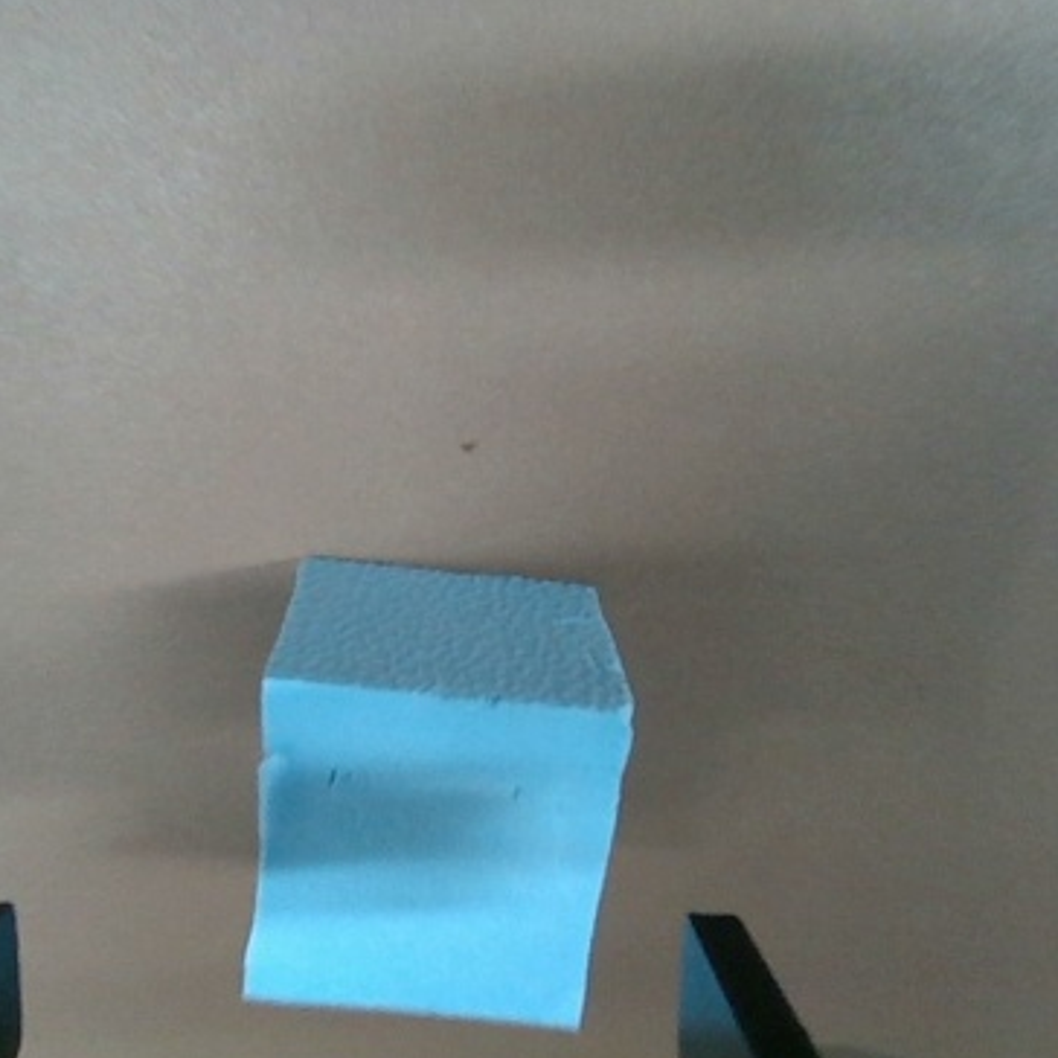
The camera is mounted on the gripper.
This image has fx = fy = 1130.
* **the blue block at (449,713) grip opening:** 5.5 cm
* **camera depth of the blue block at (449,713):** 17.1 cm
